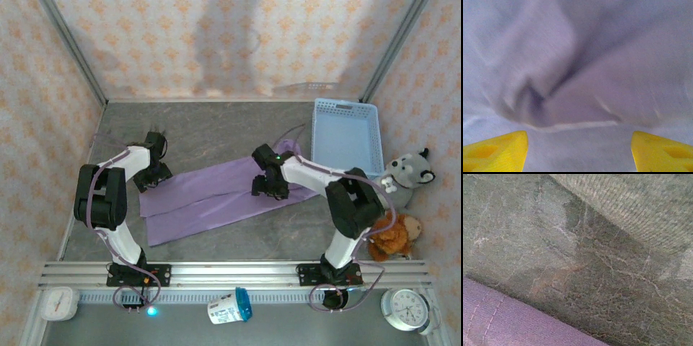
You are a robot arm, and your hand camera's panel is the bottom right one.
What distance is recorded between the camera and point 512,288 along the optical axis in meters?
0.097

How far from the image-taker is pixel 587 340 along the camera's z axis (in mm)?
91

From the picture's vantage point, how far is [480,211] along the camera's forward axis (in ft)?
0.304

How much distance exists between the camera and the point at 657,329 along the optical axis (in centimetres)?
9.4

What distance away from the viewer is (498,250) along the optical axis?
9.5 cm

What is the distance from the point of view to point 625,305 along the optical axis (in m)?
0.093

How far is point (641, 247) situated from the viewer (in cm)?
8.9

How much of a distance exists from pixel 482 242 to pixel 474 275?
0.014 m

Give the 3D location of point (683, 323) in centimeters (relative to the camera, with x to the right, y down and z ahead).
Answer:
(4.2, 2.5, 9.2)

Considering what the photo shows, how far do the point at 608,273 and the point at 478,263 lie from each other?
0.052 metres

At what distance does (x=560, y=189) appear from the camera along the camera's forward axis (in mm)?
89

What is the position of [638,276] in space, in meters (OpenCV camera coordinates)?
(0.023, 0.006, 0.091)

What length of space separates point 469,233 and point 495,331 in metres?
0.040

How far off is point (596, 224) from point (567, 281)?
25mm

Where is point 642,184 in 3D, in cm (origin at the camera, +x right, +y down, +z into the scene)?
(1.2, -1.4, 4.5)

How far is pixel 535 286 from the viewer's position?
96 mm

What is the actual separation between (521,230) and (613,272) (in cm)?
3.9

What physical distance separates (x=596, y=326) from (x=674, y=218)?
6.2 cm
